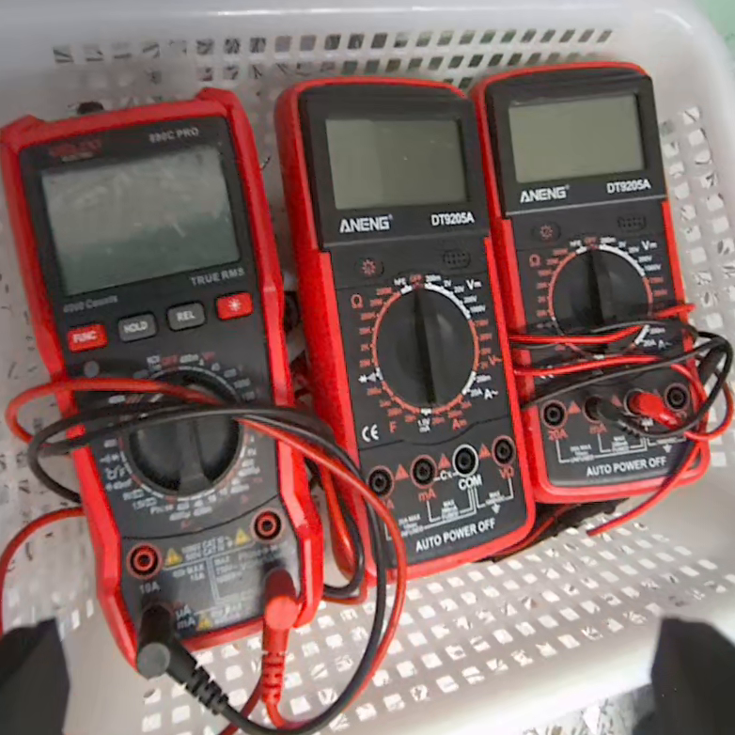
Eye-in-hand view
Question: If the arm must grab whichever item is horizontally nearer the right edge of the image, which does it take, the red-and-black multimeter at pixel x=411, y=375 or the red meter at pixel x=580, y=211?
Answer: the red meter

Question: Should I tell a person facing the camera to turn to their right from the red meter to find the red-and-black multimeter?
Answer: yes

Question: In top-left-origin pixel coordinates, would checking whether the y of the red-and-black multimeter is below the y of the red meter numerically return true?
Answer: no

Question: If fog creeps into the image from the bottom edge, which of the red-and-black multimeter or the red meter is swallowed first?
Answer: the red-and-black multimeter

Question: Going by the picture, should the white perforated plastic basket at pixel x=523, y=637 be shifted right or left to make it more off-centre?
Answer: right

